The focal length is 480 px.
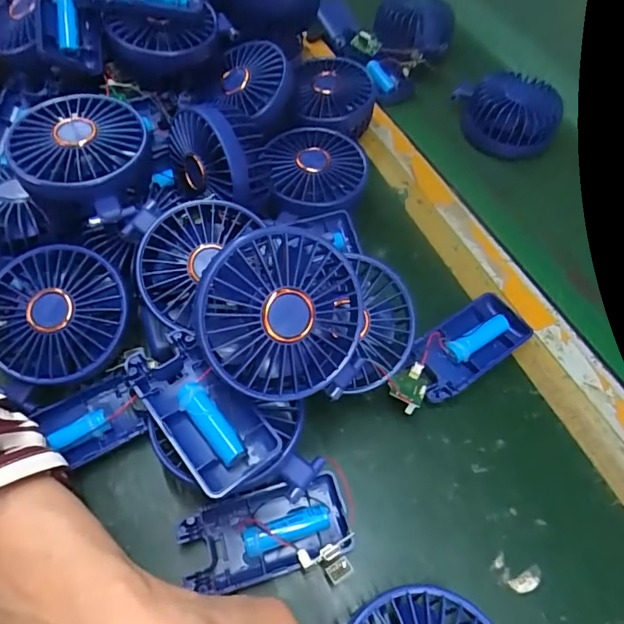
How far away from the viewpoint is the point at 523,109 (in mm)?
444

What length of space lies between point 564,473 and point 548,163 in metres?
0.300

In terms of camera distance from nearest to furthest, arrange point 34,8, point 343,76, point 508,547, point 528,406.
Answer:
point 508,547 → point 528,406 → point 34,8 → point 343,76

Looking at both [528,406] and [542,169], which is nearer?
[528,406]

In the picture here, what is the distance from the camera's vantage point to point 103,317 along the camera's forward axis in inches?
11.76

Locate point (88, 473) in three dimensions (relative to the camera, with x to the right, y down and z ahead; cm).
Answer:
(-13.5, 9.8, 29.3)

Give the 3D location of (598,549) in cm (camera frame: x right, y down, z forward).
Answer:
(16.8, 13.9, 28.3)

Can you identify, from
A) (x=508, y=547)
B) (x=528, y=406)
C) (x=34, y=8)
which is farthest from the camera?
(x=34, y=8)

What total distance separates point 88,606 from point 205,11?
0.402 m

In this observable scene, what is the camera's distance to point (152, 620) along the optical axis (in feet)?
0.615

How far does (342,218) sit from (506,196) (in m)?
0.202

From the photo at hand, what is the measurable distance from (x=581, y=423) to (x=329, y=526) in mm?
180

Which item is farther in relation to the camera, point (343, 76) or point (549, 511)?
point (343, 76)

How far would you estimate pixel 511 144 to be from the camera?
0.451 metres

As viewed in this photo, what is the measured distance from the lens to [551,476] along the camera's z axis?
0.304m

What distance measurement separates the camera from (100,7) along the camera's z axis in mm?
364

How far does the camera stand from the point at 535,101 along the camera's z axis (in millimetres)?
457

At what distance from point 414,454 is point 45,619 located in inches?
8.17

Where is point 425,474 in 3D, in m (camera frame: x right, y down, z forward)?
(0.070, 0.101, 0.300)

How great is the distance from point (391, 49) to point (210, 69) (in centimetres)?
22.3

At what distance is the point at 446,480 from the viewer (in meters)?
0.300

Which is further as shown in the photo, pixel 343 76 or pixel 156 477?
pixel 343 76

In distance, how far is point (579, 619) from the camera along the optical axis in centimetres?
26.6
